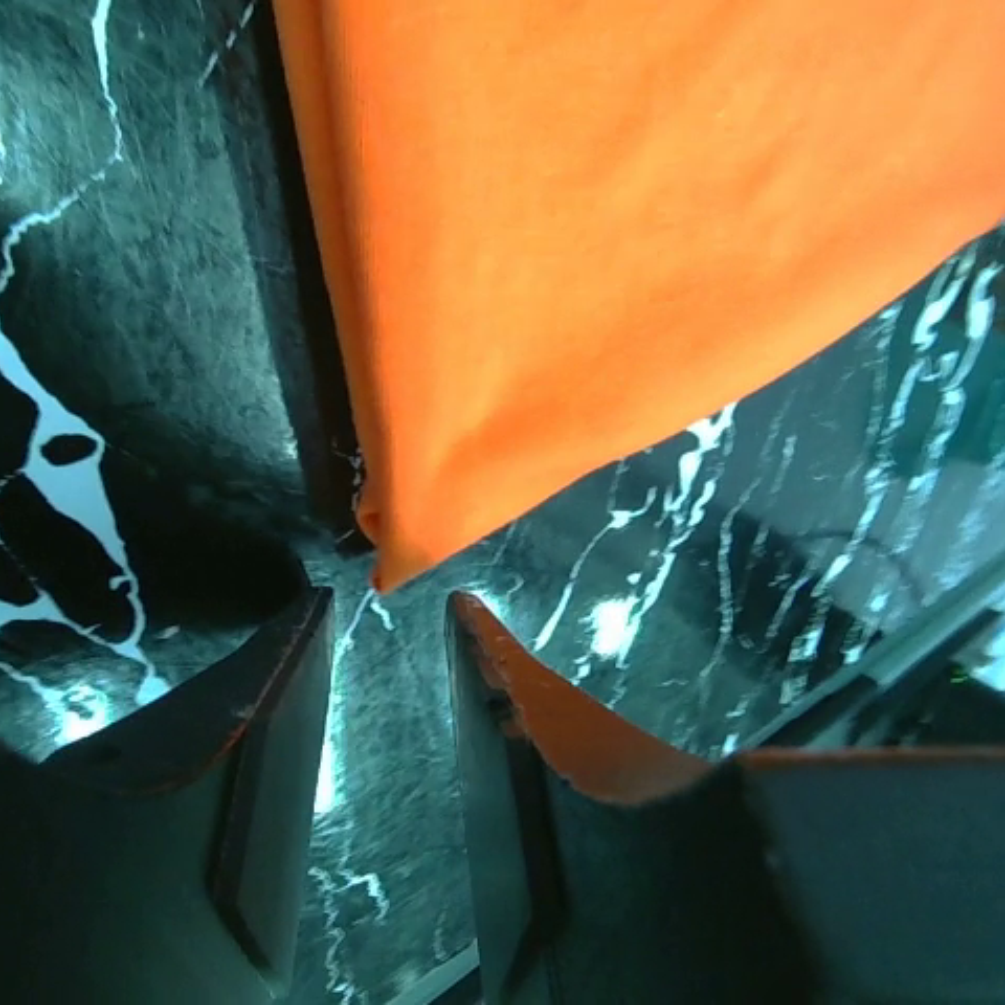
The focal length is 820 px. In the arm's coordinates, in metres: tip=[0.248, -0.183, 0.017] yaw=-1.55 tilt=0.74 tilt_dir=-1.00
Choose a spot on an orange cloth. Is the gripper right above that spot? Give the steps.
Orange cloth: at (601, 214)
Going straight down, the gripper lands at: (350, 590)
Gap right in the picture ~ 0.043 m
Gap up in the picture ~ 0.067 m
Picture right, in the arm's axes = (cos(yaw), sin(yaw)) = (cos(-1.55), sin(-1.55)) = (0.021, -1.000)
Picture up, in the arm's axes = (-sin(yaw), cos(yaw)) = (1.000, 0.021)
Move = gap right * picture right + gap up * picture up = 0.043 * (0.021, -1.000) + 0.067 * (1.000, 0.021) = (0.068, -0.042) m
Target = tip + move = (0.248, -0.183) + (0.068, -0.042) = (0.316, -0.225) m
Distance to move = sqrt(0.068**2 + (-0.042)**2) = 0.080 m
Lined up (within 0.02 m)? 0.080 >= 0.02, so no
